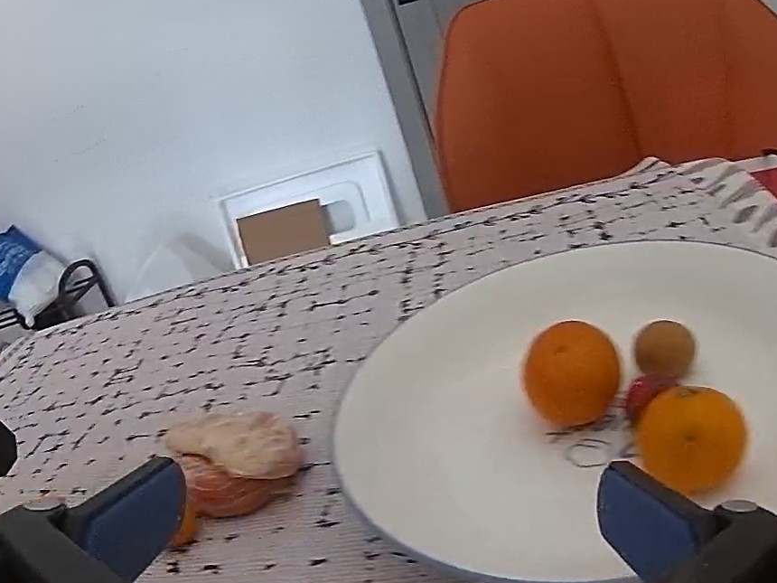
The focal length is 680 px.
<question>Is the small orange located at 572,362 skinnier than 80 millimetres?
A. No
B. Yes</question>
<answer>B</answer>
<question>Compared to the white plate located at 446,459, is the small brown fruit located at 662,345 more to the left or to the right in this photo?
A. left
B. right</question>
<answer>B</answer>
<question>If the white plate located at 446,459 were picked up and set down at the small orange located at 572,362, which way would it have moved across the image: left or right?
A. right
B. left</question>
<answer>A</answer>
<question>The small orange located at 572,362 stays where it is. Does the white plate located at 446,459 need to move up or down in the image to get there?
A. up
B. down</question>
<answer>A</answer>
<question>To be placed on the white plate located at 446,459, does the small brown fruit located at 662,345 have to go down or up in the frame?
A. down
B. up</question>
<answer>A</answer>
